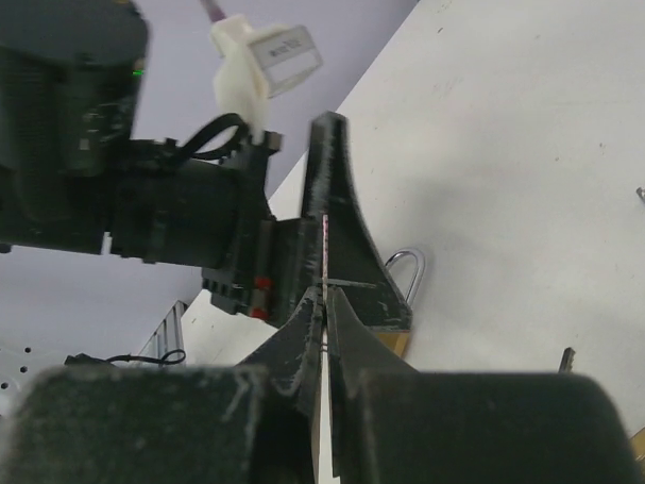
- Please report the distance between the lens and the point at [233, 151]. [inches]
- Approximately 8.8 in.
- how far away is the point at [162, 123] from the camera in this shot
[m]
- Approximately 0.664 m.
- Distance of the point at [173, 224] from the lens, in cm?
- Approximately 19.8 cm.
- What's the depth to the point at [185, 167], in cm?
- Approximately 20.7 cm.
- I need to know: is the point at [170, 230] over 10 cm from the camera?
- Yes.
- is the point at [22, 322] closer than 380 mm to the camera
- No.
